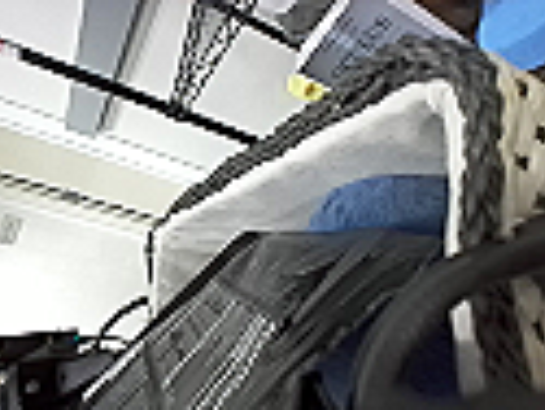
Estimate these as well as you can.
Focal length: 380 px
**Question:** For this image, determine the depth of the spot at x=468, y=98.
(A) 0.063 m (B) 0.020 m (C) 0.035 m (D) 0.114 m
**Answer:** D

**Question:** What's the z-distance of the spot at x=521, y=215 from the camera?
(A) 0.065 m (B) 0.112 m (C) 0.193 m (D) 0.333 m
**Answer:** B

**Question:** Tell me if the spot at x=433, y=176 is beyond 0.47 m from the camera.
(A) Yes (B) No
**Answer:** B

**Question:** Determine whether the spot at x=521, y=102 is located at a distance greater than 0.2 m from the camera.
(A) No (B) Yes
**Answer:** A

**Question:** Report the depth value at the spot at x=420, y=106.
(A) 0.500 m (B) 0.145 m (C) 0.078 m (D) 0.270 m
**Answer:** B

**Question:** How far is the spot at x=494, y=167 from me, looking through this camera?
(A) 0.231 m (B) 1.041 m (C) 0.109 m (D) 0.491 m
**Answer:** C

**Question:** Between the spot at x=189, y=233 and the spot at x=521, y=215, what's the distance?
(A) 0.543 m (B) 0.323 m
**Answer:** B

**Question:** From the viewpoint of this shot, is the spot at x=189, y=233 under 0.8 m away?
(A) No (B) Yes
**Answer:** B

